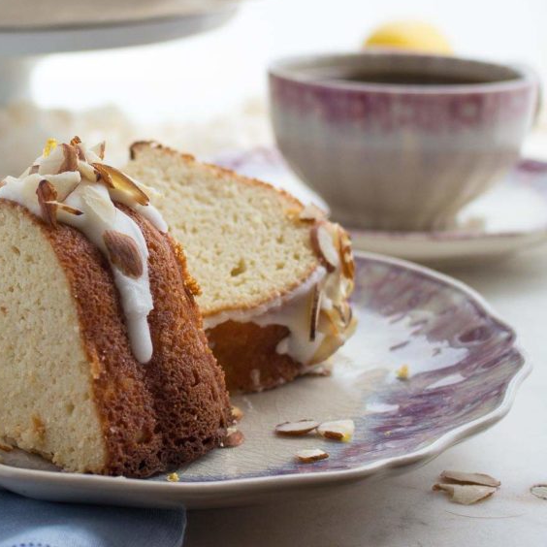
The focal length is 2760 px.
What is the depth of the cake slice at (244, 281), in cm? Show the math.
Endpoints: (145, 140), (263, 391)
True size ~ 9.9 cm
Size in the image = sqrt((263 - 145)**2 + (391 - 140)**2) = 277 px
Depth = focal length * true size / size in the image = 2760 * 9.9 / 277 = 98.6 cm
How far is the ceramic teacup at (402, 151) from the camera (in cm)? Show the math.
Endpoints: (270, 120), (534, 120)
True size ~ 10.7 cm
Size in the image = 534 - 270 = 264 px
Depth = focal length * true size / size in the image = 2760 * 10.7 / 264 = 111.9 cm
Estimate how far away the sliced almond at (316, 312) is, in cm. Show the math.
Endpoints: (318, 284), (312, 341)
True size ~ 2.1 cm
Size in the image = sqrt((318 - 312)**2 + (341 - 284)**2) = 57 px
Depth = focal length * true size / size in the image = 2760 * 2.1 / 57 = 101.7 cm
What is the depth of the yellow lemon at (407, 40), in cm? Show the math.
Endpoints: (363, 42), (452, 49)
True size ~ 4.4 cm
Size in the image = sqrt((452 - 363)**2 + (49 - 42)**2) = 89 px
Depth = focal length * true size / size in the image = 2760 * 4.4 / 89 = 136.4 cm
